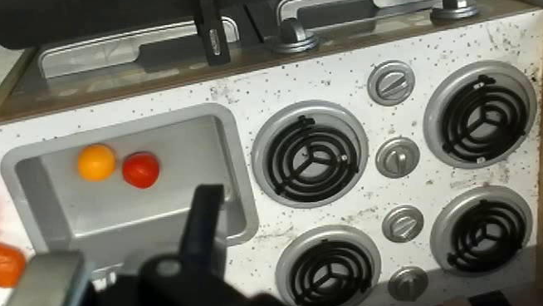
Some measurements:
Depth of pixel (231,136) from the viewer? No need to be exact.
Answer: Roughly 25 inches from the viewpoint.
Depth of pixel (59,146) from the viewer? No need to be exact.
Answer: Roughly 25 inches from the viewpoint.
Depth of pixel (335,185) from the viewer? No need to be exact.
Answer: Roughly 27 inches from the viewpoint.
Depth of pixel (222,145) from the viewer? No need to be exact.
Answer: Roughly 27 inches from the viewpoint.
